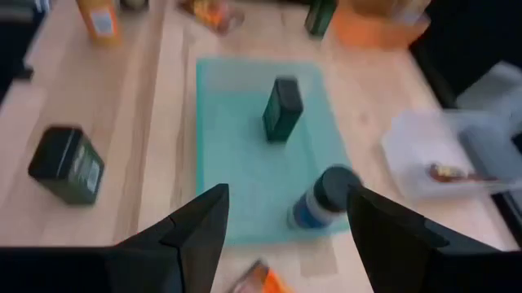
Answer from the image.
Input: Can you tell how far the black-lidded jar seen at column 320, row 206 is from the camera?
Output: about 26 centimetres
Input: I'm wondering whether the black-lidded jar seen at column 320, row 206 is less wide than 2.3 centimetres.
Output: no
